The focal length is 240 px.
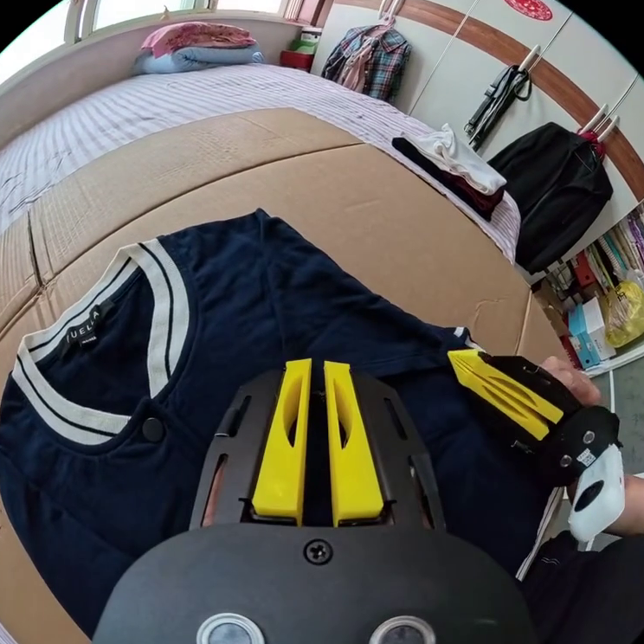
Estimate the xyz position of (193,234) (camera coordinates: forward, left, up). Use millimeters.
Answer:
(298, 172, 125)

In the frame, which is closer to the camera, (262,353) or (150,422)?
(150,422)

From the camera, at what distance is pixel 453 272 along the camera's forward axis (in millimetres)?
439

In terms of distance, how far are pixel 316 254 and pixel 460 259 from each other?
1.113 feet

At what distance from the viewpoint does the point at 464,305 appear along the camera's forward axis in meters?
0.404

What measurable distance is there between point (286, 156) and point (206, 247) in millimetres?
341

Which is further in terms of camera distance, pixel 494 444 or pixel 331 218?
pixel 331 218

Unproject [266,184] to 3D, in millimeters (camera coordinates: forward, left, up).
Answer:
(413, 100, 258)

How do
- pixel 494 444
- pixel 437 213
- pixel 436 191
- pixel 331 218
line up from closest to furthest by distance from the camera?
pixel 494 444
pixel 331 218
pixel 437 213
pixel 436 191

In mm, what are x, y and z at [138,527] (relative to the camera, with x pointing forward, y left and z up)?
(131, 175, -185)

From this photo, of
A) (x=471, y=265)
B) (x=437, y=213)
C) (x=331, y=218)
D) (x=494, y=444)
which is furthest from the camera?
(x=437, y=213)

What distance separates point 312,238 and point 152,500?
0.393 meters

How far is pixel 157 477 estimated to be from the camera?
0.161 m

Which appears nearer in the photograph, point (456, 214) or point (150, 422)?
point (150, 422)

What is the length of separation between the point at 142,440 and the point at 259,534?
8.20 inches

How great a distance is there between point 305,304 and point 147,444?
0.227 metres

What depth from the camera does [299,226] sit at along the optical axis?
37.8 centimetres

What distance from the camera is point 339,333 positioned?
0.285m

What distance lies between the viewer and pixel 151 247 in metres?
0.271

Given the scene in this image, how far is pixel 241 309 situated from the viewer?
10.66 inches

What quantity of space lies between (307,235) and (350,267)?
84 millimetres

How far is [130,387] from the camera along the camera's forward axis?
0.641ft

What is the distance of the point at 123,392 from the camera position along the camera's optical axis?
0.624 ft
